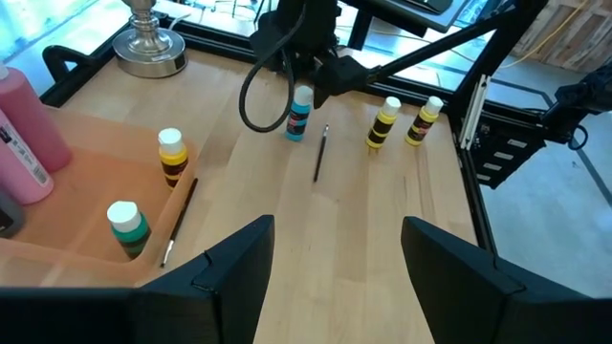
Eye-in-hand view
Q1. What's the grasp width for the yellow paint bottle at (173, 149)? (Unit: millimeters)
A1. 32 mm

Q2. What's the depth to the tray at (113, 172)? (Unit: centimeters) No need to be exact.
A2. 45 cm

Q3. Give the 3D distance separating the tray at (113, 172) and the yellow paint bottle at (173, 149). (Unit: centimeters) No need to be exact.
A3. 14 cm

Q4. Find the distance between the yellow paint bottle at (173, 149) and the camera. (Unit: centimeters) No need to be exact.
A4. 38 cm

